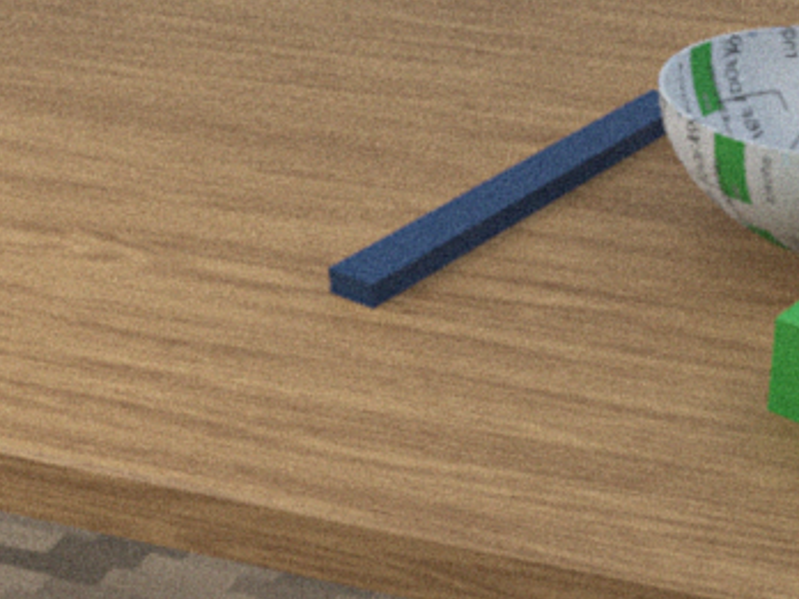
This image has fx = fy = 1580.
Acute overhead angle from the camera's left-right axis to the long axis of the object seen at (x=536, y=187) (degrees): 50°
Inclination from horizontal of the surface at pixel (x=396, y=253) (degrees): 1°
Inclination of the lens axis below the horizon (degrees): 29°
